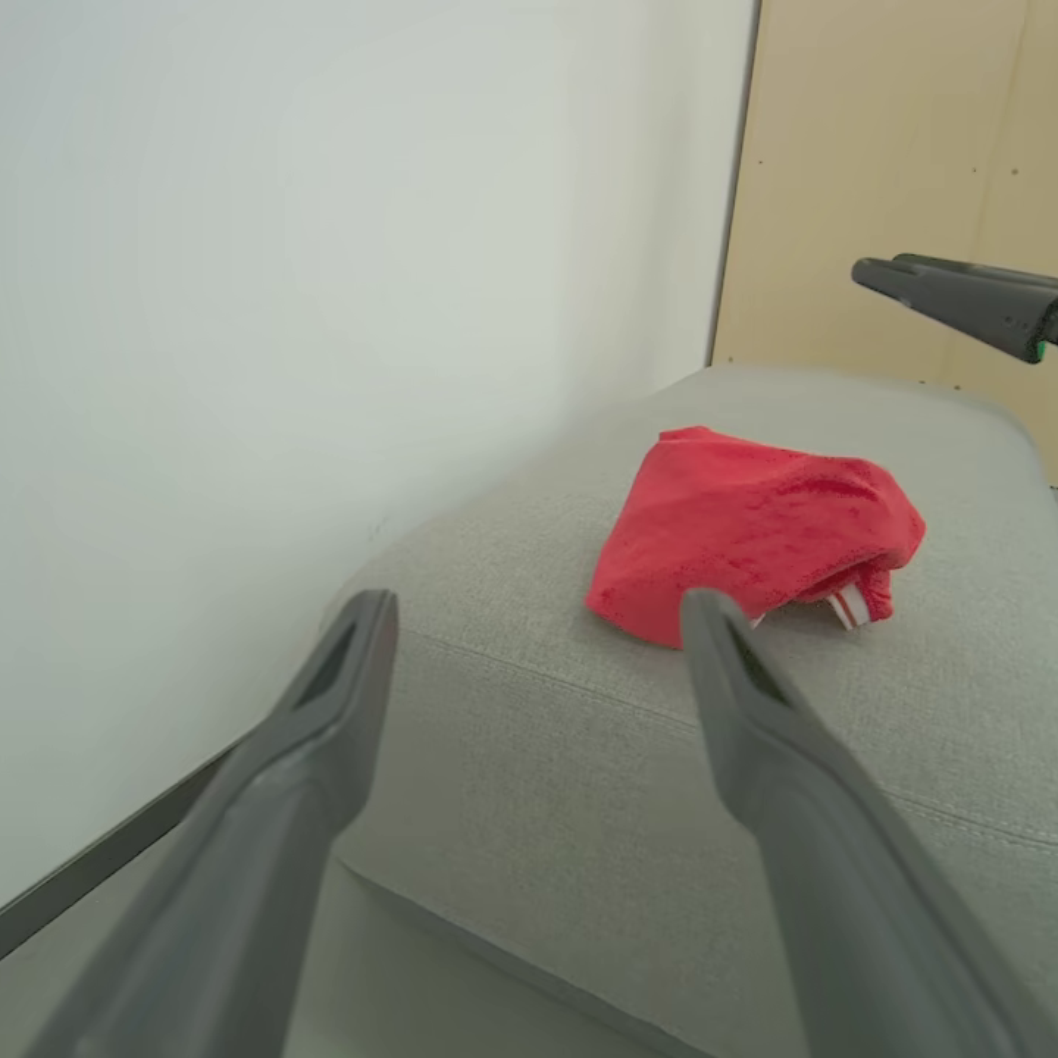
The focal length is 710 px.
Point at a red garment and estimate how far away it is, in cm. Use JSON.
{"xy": [766, 523], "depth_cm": 39.9}
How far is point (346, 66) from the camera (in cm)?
70.3
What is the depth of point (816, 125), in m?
1.638
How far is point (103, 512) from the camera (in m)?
0.611
